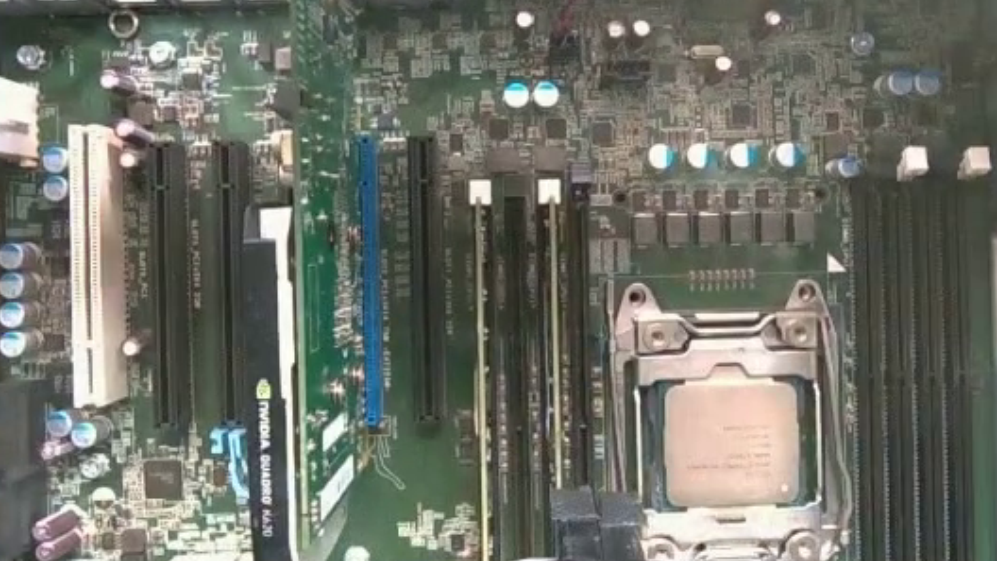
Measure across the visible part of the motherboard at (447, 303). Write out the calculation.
Real span ≈ 30.3 cm
Opposite edges: (22, 317), (956, 288)
Span in pixels = √((956 − 22)² + (317 − 288)²) = 934 px
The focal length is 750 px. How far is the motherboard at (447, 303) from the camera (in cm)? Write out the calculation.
Distance from the camera = focal length × real span ÷ span in pixels = 750 × 30.3 ÷ 934 = 24.3 cm
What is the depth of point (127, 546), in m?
0.239
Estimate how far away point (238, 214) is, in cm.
23.8
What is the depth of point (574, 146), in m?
0.247
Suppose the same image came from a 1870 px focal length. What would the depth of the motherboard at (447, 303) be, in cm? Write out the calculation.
Distance from the camera = focal length × real span ÷ span in pixels = 1870 × 30.3 ÷ 934 = 60.7 cm
